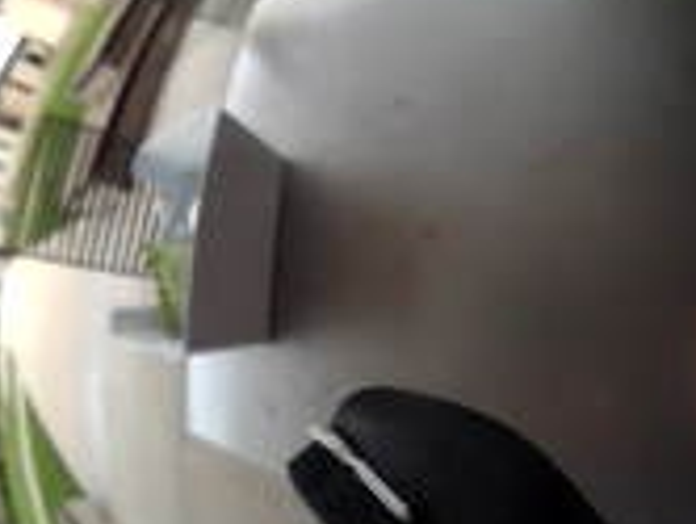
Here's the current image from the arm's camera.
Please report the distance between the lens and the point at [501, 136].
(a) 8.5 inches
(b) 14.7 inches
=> b
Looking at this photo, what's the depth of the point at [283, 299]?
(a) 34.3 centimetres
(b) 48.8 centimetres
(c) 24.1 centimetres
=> b
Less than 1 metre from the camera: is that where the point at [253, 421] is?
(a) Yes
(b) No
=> a
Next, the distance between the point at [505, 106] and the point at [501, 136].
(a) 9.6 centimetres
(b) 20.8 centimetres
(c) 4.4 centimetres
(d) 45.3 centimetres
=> c
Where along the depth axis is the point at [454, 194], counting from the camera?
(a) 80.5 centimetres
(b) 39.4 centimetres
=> b
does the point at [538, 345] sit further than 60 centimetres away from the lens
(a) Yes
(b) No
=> b
